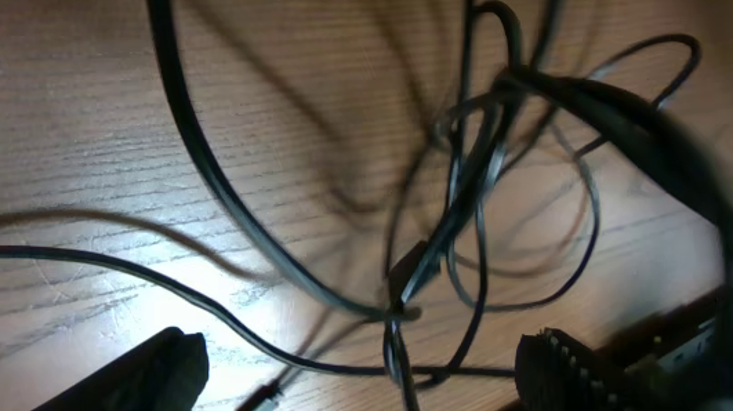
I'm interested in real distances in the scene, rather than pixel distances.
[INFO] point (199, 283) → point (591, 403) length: 0.176 m
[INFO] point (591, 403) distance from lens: 0.076 m
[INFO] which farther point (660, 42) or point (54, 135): point (660, 42)
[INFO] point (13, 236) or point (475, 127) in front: point (13, 236)
